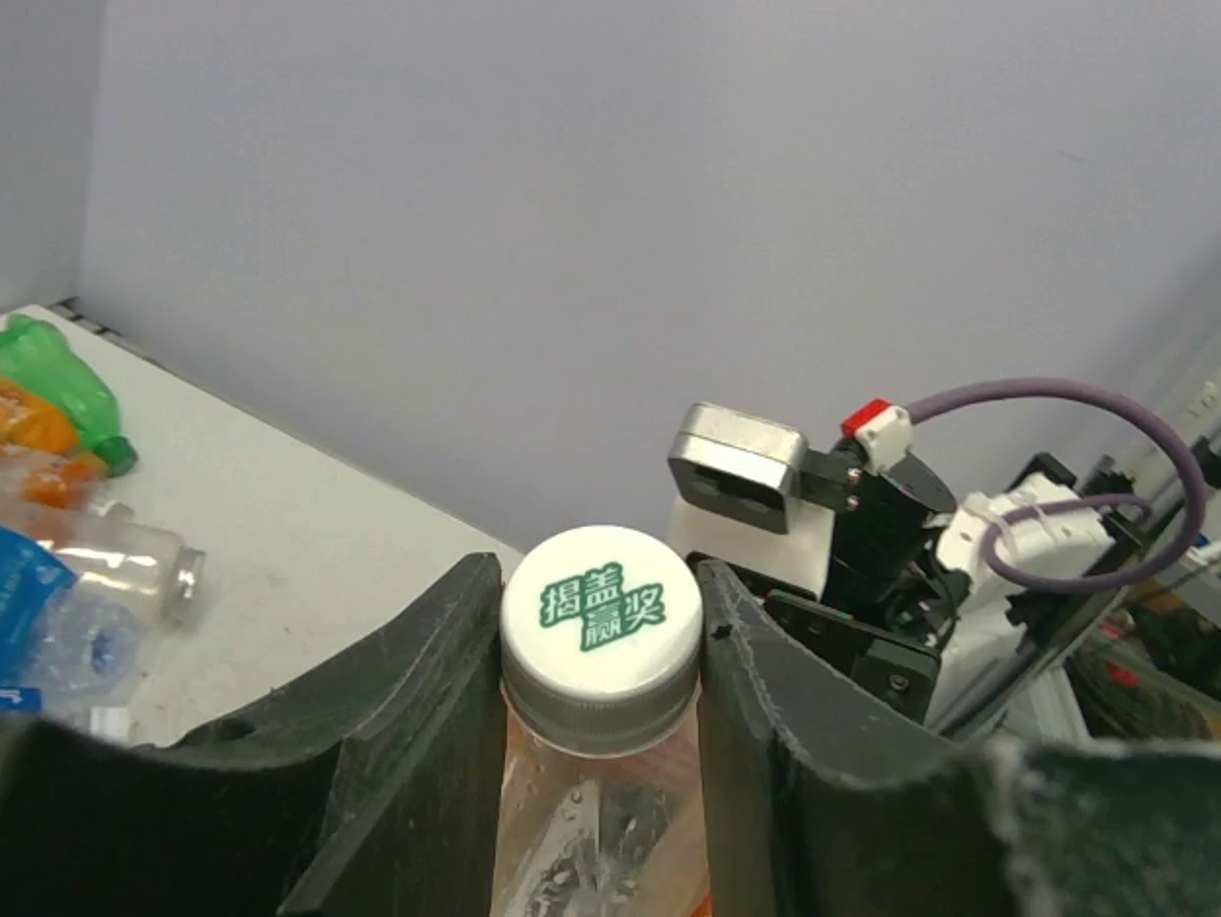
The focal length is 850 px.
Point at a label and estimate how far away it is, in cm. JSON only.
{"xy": [4, 580], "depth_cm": 52.5}
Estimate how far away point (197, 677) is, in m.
0.601
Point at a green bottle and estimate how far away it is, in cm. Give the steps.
Location: (28, 352)
Edge pixels: (3, 330), (134, 447)
Apparent span = sqrt((134 - 3)^2 + (447 - 330)^2) = 176 px
Actual span ≈ 14.5 cm
Distance = focal length * actual span / apparent span = 850 * 14.5 / 176 = 70.0 cm
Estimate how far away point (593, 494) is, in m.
0.884
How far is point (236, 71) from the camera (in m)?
0.752
